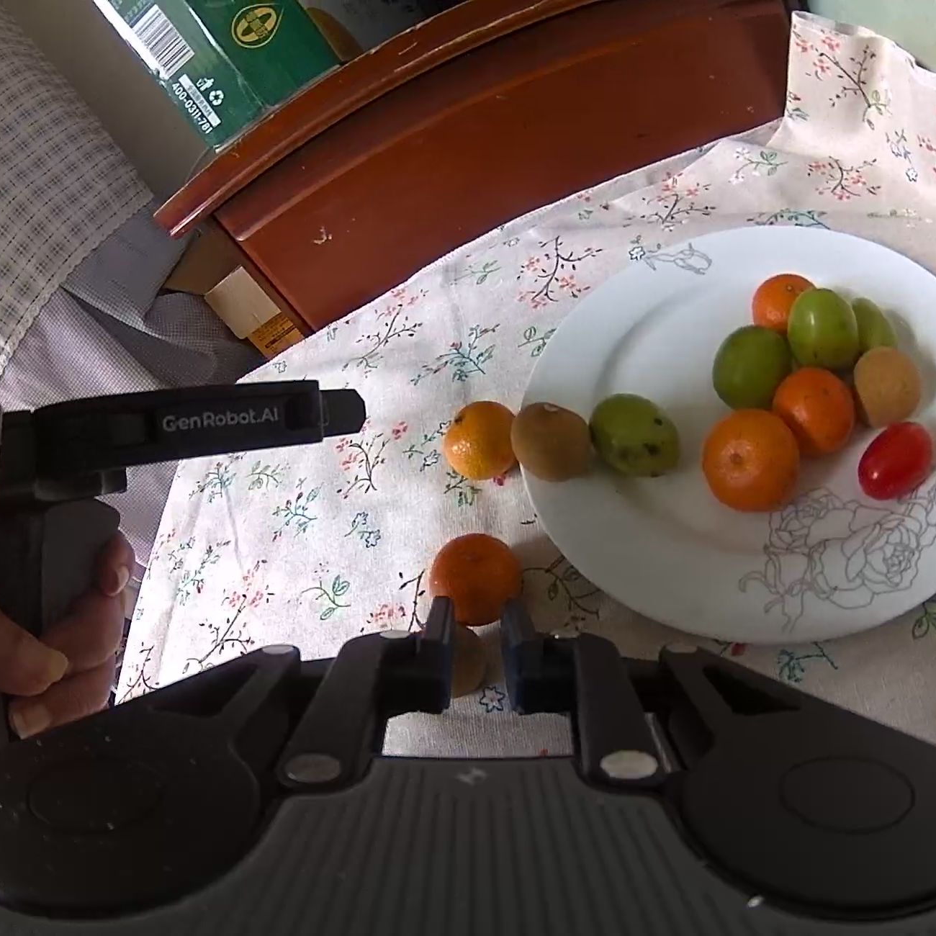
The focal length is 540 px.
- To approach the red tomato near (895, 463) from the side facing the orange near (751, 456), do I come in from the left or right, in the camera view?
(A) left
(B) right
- (A)
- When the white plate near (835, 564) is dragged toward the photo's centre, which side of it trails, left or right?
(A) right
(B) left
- (A)
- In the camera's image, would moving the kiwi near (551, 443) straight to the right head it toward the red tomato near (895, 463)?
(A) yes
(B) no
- (A)
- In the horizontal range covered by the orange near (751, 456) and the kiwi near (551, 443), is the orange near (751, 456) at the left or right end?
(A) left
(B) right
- (B)
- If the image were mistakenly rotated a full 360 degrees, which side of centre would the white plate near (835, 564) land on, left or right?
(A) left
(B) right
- (B)
